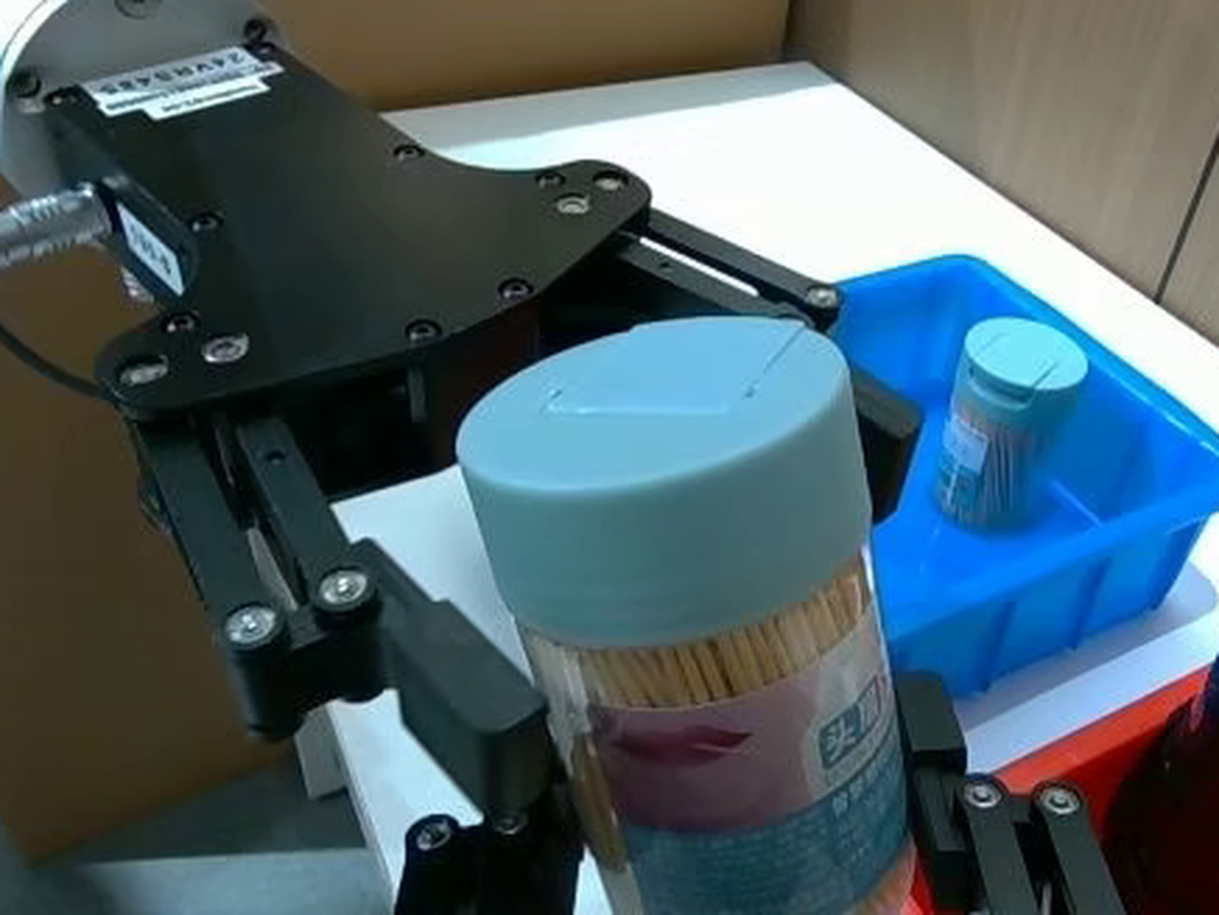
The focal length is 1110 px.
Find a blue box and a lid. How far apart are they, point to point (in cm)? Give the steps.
Blue box: at (977, 603), depth ≈ 34.8 cm
Lid: at (666, 477), depth ≈ 10.7 cm
Difference in the image plane ≈ 10.7 cm
Depth difference = 34.8 − 10.7 = 24.1 cm
Straight-line distance = √(difference in the image plane² + depth difference²) = √(10.7² + 24.1²) = 26.4 cm
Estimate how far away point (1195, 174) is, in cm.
59.7
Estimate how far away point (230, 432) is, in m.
0.136
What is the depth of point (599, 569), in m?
0.111
